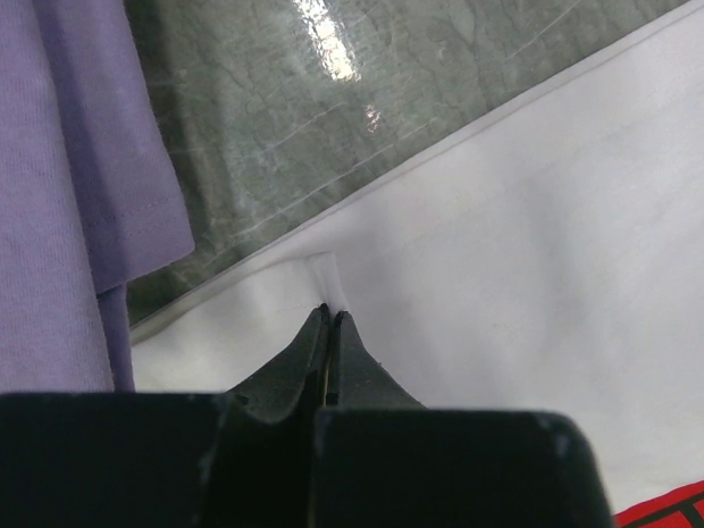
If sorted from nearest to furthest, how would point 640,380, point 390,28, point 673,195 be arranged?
point 390,28, point 673,195, point 640,380

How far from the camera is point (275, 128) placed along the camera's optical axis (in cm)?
16.6

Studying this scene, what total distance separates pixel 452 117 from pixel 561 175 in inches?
2.00

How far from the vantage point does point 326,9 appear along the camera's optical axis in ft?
0.507

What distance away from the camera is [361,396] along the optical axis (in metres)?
0.079

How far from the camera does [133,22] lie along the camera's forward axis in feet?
0.500

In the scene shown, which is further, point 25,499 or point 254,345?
point 254,345

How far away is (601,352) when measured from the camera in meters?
0.204

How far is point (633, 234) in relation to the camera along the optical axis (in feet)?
0.612

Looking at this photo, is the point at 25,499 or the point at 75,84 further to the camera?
the point at 75,84

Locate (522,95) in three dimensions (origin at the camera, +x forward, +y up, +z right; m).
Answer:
(0.167, 0.063, 0.064)

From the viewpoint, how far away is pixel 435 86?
0.539ft

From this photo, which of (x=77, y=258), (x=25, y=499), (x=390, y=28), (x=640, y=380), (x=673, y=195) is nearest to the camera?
(x=25, y=499)

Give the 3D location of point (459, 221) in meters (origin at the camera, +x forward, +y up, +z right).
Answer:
(0.181, 0.017, 0.044)

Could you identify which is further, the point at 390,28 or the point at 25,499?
the point at 390,28

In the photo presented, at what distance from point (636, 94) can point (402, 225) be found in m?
0.102

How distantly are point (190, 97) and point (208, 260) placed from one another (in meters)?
0.062

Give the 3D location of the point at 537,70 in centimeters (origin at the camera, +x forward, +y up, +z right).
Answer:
(16.4, 7.2, 6.9)

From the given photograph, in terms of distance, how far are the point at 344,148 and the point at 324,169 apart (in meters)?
0.011

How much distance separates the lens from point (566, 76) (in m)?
0.165

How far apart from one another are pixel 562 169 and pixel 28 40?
0.175 metres

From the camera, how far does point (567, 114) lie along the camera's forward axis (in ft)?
0.557

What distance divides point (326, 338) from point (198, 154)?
9.3 cm
